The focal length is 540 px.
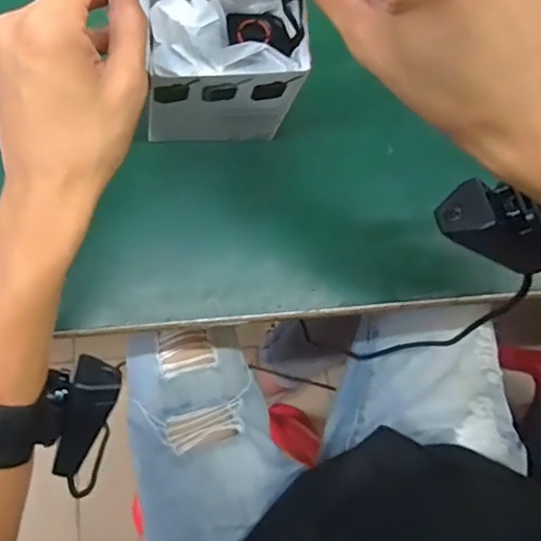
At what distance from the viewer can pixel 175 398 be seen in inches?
21.35

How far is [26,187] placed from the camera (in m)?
0.26

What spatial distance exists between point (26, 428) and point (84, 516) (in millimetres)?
846

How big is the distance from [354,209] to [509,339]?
1.821 feet

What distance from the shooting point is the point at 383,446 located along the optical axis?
21.86 inches

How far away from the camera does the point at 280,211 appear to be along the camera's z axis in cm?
48.0

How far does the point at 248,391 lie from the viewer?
0.57 meters

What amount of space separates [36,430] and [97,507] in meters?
0.84

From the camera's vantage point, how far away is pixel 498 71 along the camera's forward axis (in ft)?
0.72

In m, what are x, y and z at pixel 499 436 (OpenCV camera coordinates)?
(0.206, 0.152, 0.607)

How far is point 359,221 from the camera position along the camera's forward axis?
462 mm

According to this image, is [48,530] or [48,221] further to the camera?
[48,530]

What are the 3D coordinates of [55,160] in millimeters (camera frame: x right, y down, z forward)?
(-108, -55, 250)

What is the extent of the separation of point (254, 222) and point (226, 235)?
2.8cm

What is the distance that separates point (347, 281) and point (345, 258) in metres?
0.02

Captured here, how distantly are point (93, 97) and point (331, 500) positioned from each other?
40.7 centimetres

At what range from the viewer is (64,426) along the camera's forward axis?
0.33 m

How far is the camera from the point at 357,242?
1.533 feet

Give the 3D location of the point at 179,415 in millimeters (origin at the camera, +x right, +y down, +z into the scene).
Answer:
(-94, 136, 538)
